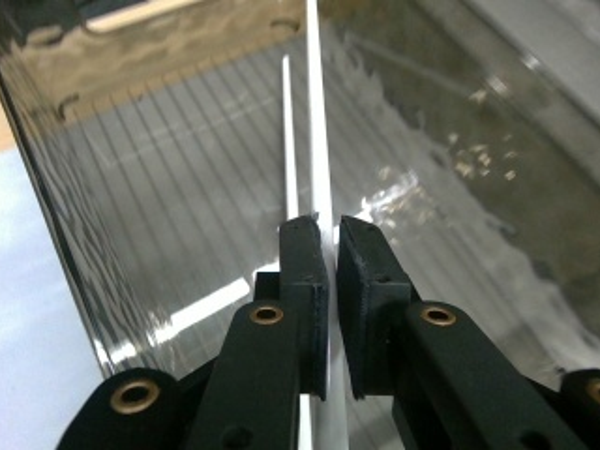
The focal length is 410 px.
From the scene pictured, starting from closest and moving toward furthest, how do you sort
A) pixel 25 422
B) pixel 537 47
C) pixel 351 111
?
pixel 25 422, pixel 351 111, pixel 537 47

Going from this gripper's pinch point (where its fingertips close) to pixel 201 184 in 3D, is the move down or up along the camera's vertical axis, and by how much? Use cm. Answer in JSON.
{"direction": "up", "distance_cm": 2.8}

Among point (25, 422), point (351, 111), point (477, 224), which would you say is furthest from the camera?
point (351, 111)

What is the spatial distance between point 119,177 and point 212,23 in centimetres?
10.9

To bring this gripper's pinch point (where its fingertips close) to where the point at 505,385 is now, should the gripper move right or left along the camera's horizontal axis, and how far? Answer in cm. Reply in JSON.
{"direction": "right", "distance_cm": 2.0}

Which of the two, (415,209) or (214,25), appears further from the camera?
(214,25)

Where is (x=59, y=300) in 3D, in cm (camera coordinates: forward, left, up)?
(18.5, 11.2, -3.5)

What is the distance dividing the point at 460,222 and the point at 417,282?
0.042 meters

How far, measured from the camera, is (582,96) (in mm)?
251

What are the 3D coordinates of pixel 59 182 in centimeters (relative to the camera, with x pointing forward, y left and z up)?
(14.4, 8.7, 1.5)

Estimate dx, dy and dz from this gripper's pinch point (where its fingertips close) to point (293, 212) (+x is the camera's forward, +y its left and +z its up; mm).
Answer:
(94, 11, 13)

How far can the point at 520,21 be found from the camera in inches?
10.77

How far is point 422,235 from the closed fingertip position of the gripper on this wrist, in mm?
107

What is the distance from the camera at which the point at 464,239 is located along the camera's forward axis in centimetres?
20.6

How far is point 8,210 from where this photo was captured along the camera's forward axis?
20.0 cm

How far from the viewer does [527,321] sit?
192 mm

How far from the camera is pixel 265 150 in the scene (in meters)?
0.222

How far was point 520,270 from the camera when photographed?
0.662ft

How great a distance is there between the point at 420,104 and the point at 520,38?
0.305ft

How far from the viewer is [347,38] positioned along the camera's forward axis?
0.257 m

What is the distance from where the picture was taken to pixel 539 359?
0.186m

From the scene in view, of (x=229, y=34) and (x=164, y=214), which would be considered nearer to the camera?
(x=164, y=214)

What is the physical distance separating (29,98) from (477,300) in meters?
0.220

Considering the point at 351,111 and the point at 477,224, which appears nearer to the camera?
the point at 477,224

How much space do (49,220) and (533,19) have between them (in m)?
0.312

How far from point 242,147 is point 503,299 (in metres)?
0.152

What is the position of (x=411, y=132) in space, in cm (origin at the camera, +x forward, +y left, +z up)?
(23.1, -6.3, 5.2)
